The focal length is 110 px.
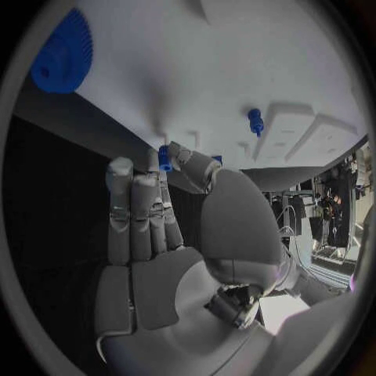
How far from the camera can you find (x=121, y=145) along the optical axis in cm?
16.2

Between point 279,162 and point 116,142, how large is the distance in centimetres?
31.6

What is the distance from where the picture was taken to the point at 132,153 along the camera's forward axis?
19.3 cm

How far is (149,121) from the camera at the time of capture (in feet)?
0.353

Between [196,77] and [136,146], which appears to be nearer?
[196,77]

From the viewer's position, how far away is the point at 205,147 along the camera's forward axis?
6.18 inches

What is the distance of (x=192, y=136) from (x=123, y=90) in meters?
0.093

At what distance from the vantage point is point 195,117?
0.102 meters

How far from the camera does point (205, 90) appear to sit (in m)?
0.072

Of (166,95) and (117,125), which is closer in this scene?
(166,95)

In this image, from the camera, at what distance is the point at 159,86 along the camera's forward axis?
0.069 meters

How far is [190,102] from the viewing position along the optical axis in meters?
0.084

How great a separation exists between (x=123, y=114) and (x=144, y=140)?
5.1 cm

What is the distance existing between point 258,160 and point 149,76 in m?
0.207

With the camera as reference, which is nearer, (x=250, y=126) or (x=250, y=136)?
(x=250, y=126)

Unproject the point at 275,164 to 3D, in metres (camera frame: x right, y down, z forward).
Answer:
(0.199, -0.040, 0.180)

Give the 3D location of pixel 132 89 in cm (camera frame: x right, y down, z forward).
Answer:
(-4.5, -6.7, 6.8)
